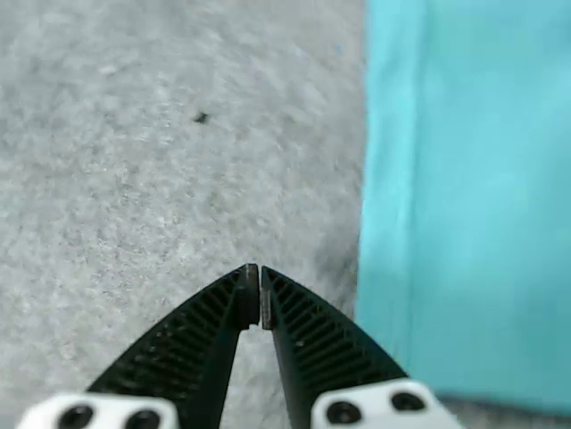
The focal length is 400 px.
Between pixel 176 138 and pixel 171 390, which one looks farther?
pixel 176 138

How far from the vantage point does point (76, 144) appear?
0.605 ft

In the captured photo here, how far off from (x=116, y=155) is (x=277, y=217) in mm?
78

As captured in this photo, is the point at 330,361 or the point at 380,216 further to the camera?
the point at 380,216

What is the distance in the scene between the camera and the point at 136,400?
74 mm

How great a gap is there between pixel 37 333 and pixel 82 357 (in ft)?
0.08

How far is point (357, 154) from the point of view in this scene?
6.17 inches

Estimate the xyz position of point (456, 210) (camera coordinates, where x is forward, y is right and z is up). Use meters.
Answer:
(0.148, 0.066, 0.000)

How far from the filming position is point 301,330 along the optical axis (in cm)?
9.8

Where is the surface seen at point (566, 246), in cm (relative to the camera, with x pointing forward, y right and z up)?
(14.0, 10.1, -1.3)

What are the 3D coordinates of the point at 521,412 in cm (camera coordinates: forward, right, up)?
(14.2, 8.7, -7.1)

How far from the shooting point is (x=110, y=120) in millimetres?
181

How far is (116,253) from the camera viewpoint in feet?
0.59

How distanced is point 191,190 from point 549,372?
5.84 inches

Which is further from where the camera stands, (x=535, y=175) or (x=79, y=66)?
(x=79, y=66)

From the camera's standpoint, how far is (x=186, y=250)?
17.2cm

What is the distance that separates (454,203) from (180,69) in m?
0.12

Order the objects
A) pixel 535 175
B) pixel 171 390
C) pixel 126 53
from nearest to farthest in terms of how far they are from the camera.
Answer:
pixel 171 390 → pixel 535 175 → pixel 126 53

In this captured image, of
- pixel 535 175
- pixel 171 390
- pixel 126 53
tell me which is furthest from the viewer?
pixel 126 53

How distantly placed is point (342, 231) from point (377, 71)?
63 mm

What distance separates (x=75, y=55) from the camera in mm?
185

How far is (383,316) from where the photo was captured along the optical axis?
0.15 m

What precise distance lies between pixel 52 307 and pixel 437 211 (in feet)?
0.56
